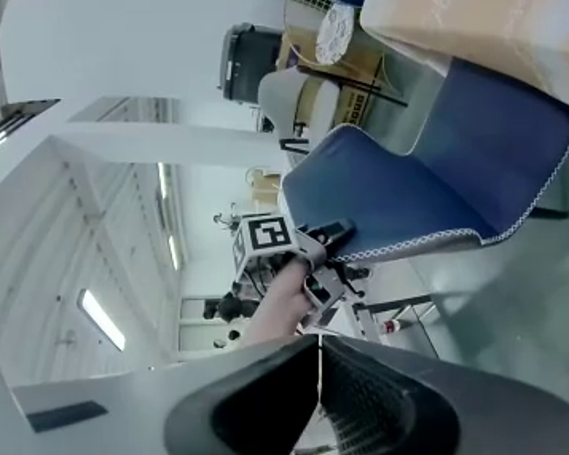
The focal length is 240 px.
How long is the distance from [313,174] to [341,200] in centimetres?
11.9

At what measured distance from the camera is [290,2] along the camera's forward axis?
1.503 m

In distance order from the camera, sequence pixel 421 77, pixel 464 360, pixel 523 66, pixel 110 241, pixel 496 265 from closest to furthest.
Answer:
pixel 523 66
pixel 496 265
pixel 464 360
pixel 421 77
pixel 110 241

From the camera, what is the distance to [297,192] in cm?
51.1

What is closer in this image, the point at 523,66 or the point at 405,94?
the point at 523,66

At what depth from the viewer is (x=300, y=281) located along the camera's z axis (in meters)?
0.310

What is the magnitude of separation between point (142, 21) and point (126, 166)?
2245mm

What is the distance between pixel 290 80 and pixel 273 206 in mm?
4539

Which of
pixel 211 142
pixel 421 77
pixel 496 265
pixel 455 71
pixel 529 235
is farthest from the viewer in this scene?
pixel 211 142

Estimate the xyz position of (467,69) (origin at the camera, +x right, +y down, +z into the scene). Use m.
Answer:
(0.431, -0.385, 0.412)

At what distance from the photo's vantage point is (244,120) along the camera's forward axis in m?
4.140

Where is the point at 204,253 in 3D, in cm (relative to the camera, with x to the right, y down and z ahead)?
(-203.6, 65.1, 610.7)

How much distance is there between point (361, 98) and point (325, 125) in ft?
1.825

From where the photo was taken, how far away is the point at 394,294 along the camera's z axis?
1.697m

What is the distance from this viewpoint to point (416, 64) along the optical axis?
105.5cm

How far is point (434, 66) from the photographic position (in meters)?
0.567

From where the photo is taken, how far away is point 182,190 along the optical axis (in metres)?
5.309

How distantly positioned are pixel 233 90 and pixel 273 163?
63.4 cm

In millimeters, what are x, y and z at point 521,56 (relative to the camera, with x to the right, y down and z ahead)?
(291, -218, 173)

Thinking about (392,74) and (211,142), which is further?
(211,142)

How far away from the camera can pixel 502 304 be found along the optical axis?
65.7 cm

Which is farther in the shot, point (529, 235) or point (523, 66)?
point (529, 235)

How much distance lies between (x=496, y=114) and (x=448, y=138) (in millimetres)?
140
